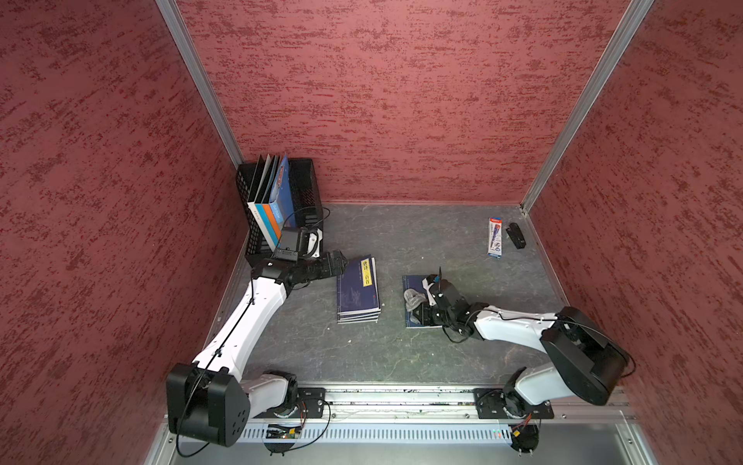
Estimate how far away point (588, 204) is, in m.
0.909
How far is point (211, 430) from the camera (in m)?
0.404
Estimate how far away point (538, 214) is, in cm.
119.8
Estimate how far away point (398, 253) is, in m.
1.074
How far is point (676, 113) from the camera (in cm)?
63.8
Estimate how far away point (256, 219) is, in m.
0.852
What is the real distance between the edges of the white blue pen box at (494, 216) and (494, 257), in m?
0.189
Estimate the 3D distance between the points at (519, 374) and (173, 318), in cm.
90.4
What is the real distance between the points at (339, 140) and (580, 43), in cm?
77.5
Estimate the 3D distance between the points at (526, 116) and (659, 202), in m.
0.459
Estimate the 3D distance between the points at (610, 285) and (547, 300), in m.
0.186
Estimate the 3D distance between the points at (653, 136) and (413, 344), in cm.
83.4
